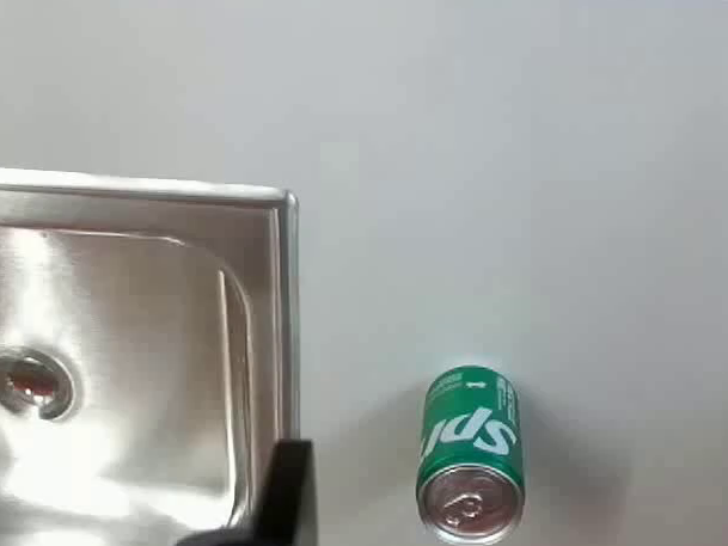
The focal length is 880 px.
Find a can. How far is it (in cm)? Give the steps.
Location: (471, 435)
Edge pixels: (470, 366), (470, 545)
Apparent span = 545 − 366 = 179 px
True span ≈ 10.6 cm
Distance from the camera = focal length × true span ÷ apparent span = 880 × 10.6 ÷ 179 = 52.1 cm
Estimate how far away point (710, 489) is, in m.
0.554
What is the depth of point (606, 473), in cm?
55.7
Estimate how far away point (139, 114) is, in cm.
47.7
